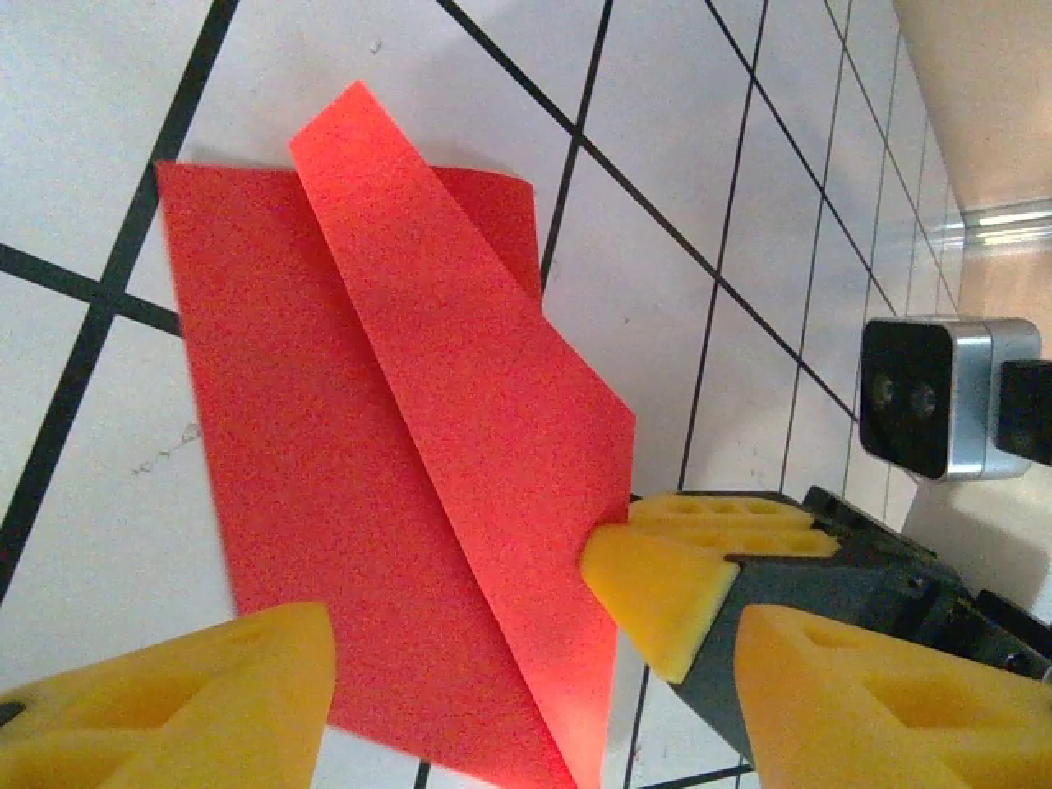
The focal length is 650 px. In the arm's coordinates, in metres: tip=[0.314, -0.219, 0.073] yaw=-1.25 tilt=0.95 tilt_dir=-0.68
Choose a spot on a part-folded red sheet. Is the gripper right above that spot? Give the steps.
Part-folded red sheet: at (418, 452)
Where the gripper would land: (301, 561)
Offset right in the image ≈ 0.026 m
Offset up in the image ≈ 0.022 m
Image right, in the arm's axes = (cos(yaw), sin(yaw)) = (cos(-1.25), sin(-1.25)) = (0.315, -0.949)
Image up, in the arm's axes = (-sin(yaw), cos(yaw)) = (0.949, 0.315)
Move = offset right * image right + offset up * image up = 0.026 * (0.315, -0.949) + 0.022 * (0.949, 0.315) = (0.029, -0.018) m
Goal = tip + move = (0.314, -0.219) + (0.029, -0.018) = (0.343, -0.237) m
Length of the move = sqrt(0.029^2 + (-0.018)^2) = 0.034 m
Lined up (within 0.02 m)? 0.034 >= 0.02, so no
